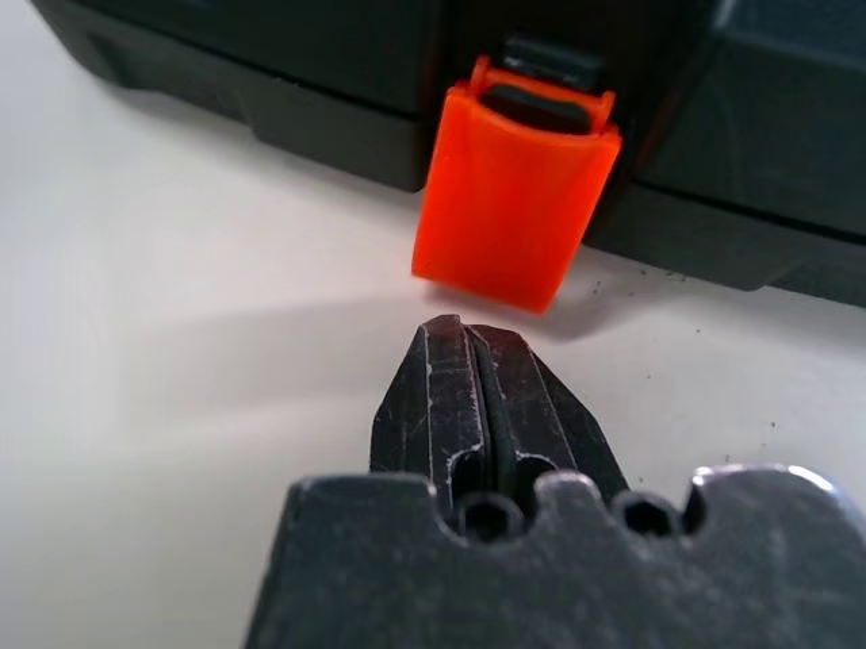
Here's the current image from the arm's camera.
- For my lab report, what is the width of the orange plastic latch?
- Somewhere near 1.0 inches.
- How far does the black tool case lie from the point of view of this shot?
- 3.1 inches or so.
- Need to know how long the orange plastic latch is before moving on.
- My estimate is 1.5 inches.
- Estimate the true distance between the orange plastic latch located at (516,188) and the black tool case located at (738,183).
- Around 1.3 inches.
